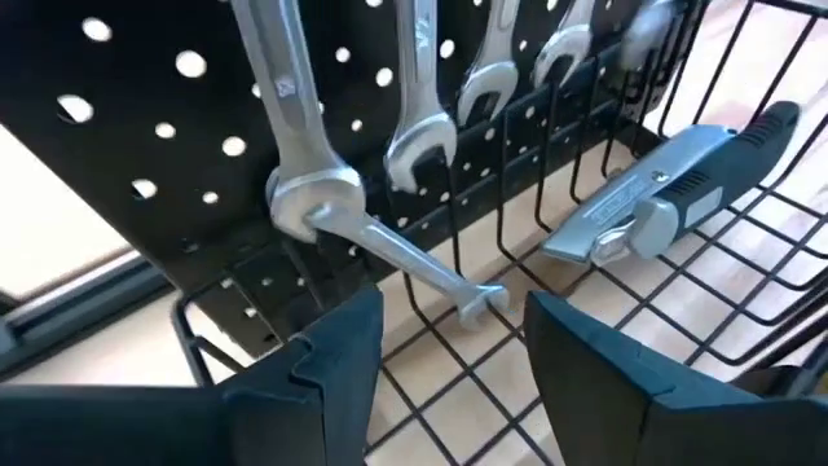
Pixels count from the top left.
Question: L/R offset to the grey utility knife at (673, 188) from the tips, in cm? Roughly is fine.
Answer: 11 centimetres right

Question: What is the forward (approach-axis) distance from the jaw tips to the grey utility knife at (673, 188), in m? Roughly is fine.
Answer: 0.10 metres

